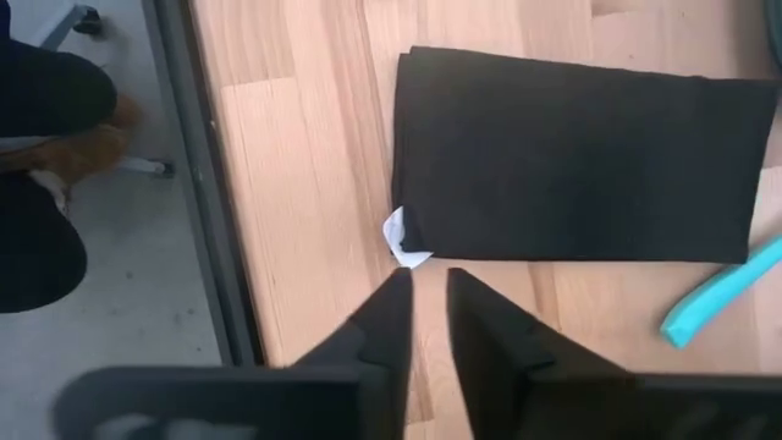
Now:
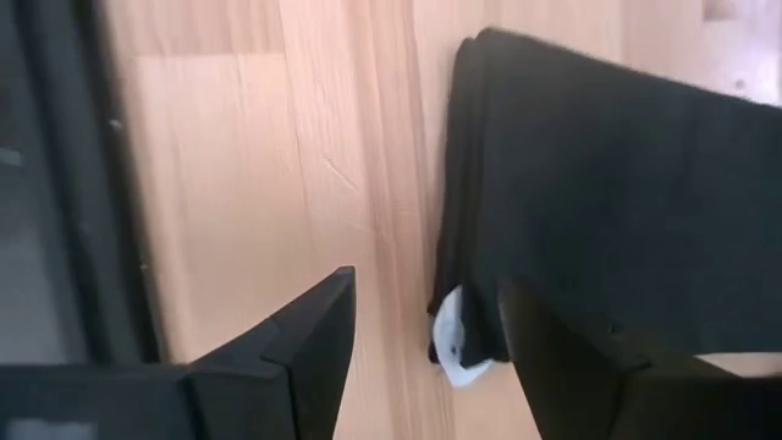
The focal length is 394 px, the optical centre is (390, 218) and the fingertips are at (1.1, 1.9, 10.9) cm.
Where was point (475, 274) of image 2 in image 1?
[409, 199]
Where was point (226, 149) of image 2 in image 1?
[268, 135]
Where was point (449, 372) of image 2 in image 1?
[398, 257]
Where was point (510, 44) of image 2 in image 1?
[430, 53]
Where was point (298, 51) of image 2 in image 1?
[303, 74]
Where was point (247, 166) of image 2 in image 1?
[279, 145]
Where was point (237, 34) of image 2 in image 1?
[270, 67]
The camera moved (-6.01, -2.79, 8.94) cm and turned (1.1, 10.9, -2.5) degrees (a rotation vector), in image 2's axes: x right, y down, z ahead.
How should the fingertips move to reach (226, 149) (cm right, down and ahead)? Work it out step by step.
Match in image 1: (268, 135)
Lens distortion: small
Without the rotation = (268, 135) rotated by (-1.1, -10.9, 2.5) degrees = (184, 129)
Disparity in x = 184 - 226 = -42 px
Pixels from centre = 184 - 390 = -206 px
Depth = (focal length * move right - pixels from centre * move ahead) / disparity = (394 * (-6.01) - (-206) * 8.94) / (-42) = (-2367.94 - (-1841.64)) / (-42) = -526.3 / (-42) = 12.5 cm
Right of the camera = (x - centre x) * depth / focal length = (226 - 390) * 12.5 / 394 = -5.2 cm
Down from the camera = (y - centre y) * depth / focal length = (149 - 218) * 12.5 / 394 = -2.2 cm
Offset = (right, down, depth) - fingertips = (-5.2, -2.2, 12.5) - (1.1, 1.9, 10.9) = (-6.3, -4.1, 1.6) cm
Is that point where the fingertips would close? no
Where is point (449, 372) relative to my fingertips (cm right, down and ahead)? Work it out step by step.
Match in image 1: (398, 257)
Lens distortion: small
Without the rotation = (398, 257) rotated by (-1.1, -10.9, 2.5) degrees = (320, 264)
Disparity in x = 320 - 449 = -129 px
Pixels from centre = 320 - 390 = -70 px
Depth = (focal length * move right - pixels from centre * move ahead) / disparity = (394 * (-6.01) - (-70) * 8.94) / (-129) = (-2367.94 - (-625.8)) / (-129) = -1742.14 / (-129) = 13.5 cm
Right of the camera = (x - centre x) * depth / focal length = (449 - 390) * 13.5 / 394 = 2.0 cm
Down from the camera = (y - centre y) * depth / focal length = (372 - 218) * 13.5 / 394 = 5.3 cm
Offset = (right, down, depth) - fingertips = (2.0, 5.3, 13.5) - (1.1, 1.9, 10.9) = (0.9, 3.4, 2.6) cm
Is that point where the fingertips would close? no
